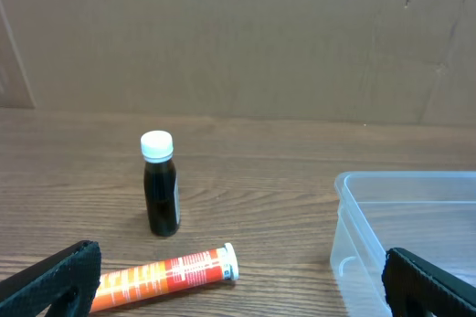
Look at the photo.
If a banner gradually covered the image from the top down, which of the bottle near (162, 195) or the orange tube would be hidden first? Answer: the bottle
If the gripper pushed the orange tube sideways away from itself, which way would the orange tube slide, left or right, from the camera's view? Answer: left
